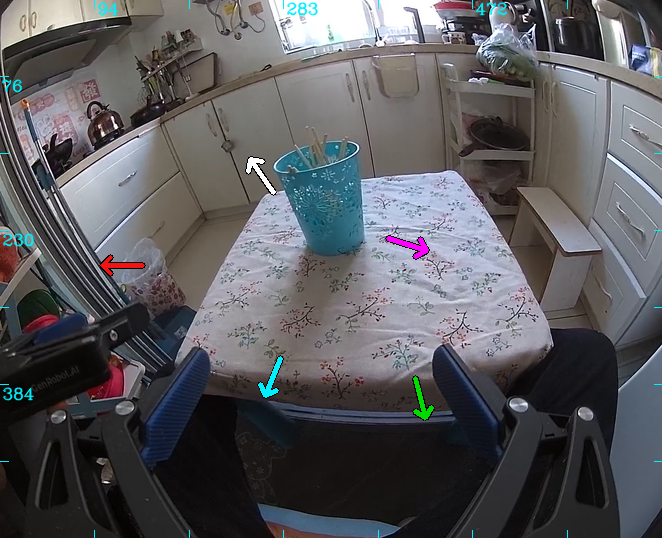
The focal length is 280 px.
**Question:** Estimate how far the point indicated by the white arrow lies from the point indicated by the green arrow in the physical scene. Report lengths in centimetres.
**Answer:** 140.1 cm

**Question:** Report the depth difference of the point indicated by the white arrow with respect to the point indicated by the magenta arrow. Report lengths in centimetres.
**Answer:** 93.8 cm

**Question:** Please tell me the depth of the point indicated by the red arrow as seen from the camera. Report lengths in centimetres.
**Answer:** 64.0 cm

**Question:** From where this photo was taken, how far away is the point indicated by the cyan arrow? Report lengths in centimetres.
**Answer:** 31.1 cm

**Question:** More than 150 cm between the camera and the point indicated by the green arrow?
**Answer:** no

